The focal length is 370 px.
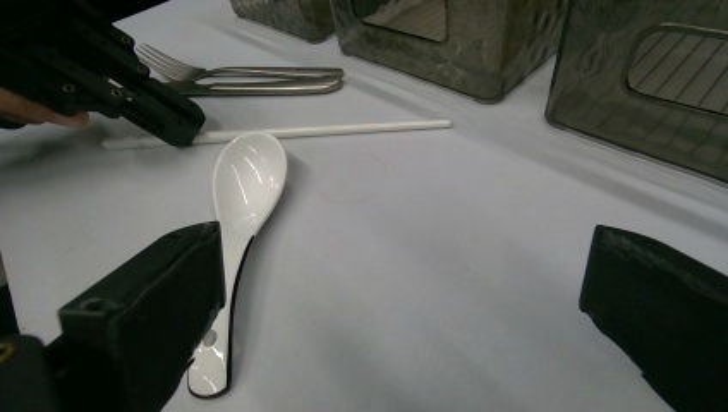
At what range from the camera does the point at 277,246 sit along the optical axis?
18.5cm

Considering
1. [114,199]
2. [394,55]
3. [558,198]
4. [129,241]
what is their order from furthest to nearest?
1. [394,55]
2. [114,199]
3. [129,241]
4. [558,198]

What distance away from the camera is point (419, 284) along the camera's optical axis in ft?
0.516

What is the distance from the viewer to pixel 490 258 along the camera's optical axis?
15.9cm

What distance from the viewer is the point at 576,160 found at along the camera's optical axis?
0.186 metres

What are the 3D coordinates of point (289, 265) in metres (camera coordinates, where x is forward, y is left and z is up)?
(0.175, 0.035, -0.028)

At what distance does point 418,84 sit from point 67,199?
0.802 feet

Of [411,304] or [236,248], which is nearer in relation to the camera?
[411,304]

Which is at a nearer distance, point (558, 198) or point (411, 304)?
point (411, 304)

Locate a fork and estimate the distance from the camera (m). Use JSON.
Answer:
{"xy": [253, 72], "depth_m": 0.308}

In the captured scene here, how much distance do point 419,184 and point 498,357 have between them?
93 mm

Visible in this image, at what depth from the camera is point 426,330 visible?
0.470ft

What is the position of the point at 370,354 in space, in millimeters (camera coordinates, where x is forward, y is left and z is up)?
(141, -2, -56)

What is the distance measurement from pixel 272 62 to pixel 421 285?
251 millimetres

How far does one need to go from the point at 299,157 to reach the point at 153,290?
0.173 meters

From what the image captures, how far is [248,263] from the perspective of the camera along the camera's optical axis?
181 millimetres

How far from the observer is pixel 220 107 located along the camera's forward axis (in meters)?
0.285

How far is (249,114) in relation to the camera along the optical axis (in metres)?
0.272
